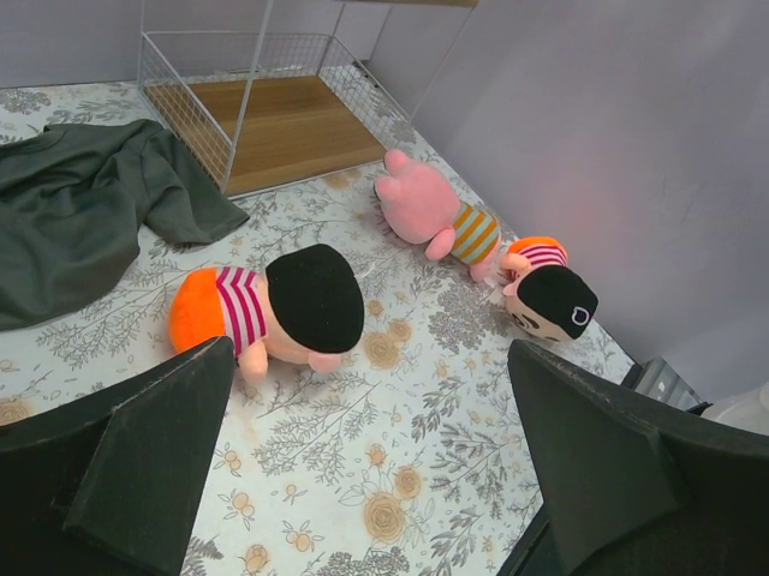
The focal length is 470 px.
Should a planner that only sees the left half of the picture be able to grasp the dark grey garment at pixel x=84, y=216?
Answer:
yes
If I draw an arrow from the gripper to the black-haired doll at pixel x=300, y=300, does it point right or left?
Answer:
left
